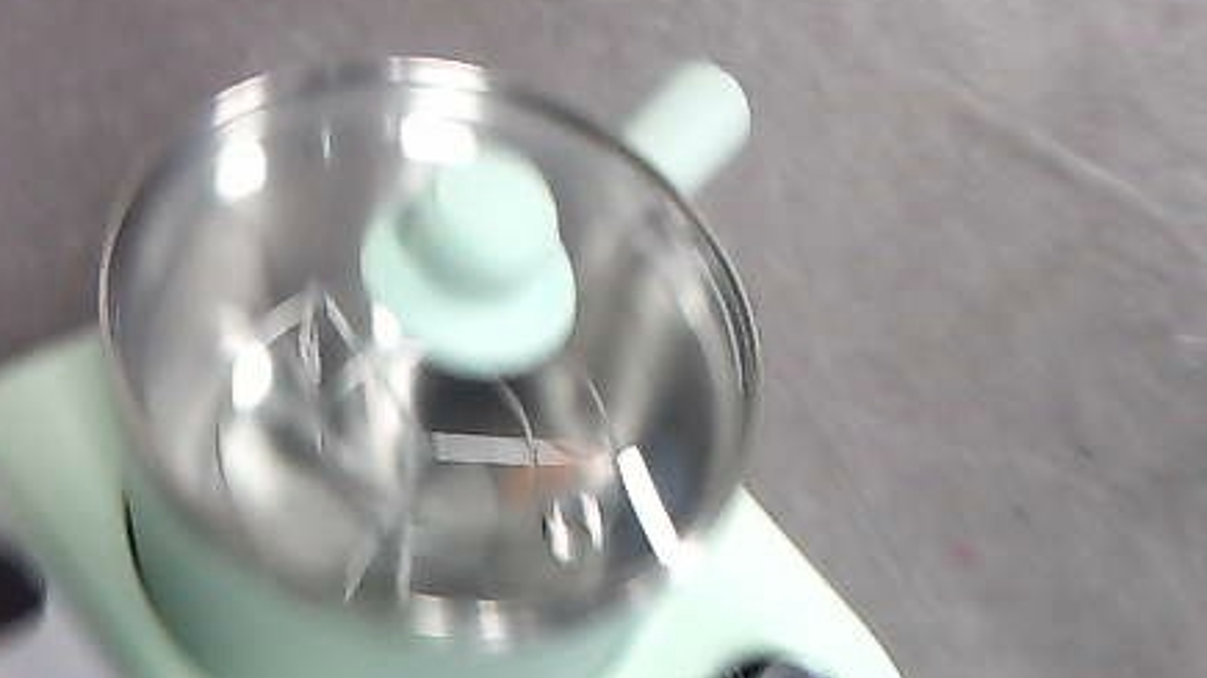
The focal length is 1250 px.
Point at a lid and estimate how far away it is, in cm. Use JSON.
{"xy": [430, 341], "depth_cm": 27.5}
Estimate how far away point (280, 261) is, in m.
0.33
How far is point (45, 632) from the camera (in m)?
0.26
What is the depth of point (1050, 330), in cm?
57.5
